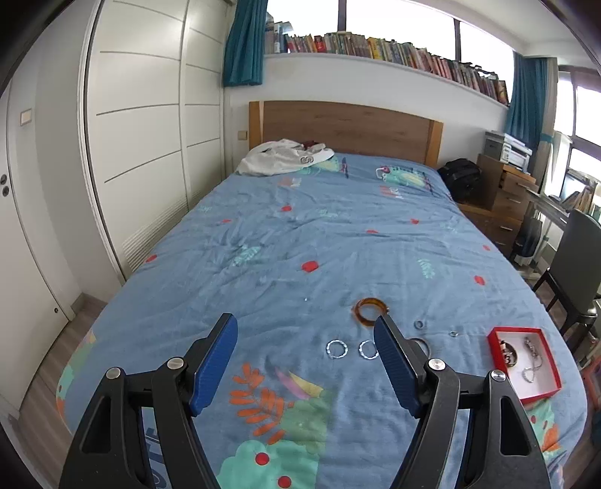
1. At what distance from the camera does the surface at (270,451) appear?
approximately 257 mm
2. How far away does the surface at (356,421) sit from the point where this was shot?
approximately 300 mm
3. How far into the scene is the surface at (264,167), counting from the camera?
approximately 1349 mm
4. i need the depth for the surface at (225,126)
approximately 1691 mm
5. Depth reading at the surface at (199,132)?
approximately 1354 mm
6. Estimate how far the surface at (270,451) lies from the surface at (264,167) in the physical scene.
approximately 1401 mm
